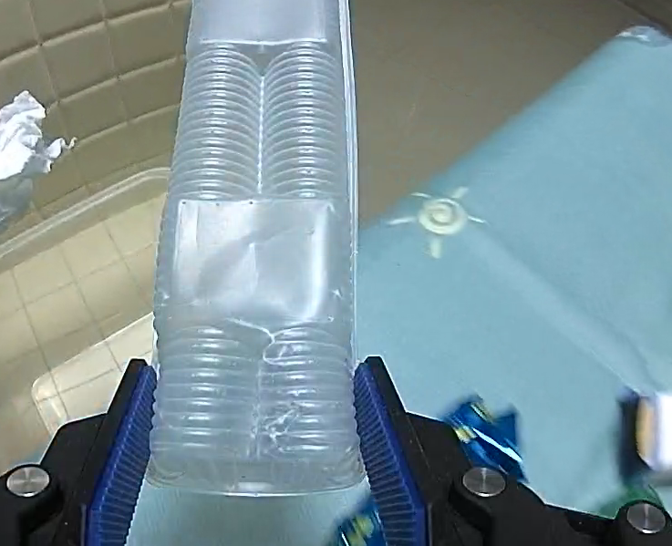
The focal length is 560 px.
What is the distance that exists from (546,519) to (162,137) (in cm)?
59.0

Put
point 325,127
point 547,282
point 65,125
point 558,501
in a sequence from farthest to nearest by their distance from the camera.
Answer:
point 65,125, point 547,282, point 558,501, point 325,127

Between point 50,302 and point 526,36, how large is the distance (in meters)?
1.79

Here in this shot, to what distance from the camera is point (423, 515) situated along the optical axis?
75 millimetres

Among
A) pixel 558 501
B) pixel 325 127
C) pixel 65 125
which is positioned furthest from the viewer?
pixel 65 125

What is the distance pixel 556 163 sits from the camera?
31.3cm

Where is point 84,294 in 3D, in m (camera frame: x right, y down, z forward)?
(-0.242, 0.023, 0.506)

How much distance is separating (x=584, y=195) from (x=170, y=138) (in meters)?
0.45

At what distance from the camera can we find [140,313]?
21.57 inches

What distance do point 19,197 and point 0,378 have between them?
1.258 ft

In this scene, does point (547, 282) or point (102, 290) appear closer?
point (547, 282)

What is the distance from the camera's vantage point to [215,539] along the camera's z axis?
0.19 metres

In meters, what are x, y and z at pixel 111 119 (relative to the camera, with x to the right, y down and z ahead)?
(-0.226, -0.156, 0.526)

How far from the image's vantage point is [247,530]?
0.19 meters

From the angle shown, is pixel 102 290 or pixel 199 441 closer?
pixel 199 441

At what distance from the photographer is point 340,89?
140 millimetres

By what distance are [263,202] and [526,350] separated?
0.17 metres

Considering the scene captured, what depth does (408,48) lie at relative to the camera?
1622mm

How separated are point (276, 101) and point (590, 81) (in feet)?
1.06

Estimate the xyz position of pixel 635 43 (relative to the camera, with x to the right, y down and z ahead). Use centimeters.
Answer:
(26.9, -19.2, 41.2)

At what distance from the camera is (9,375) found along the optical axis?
18.95 inches

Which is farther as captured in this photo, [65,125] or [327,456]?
[65,125]

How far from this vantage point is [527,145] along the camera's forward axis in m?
0.32
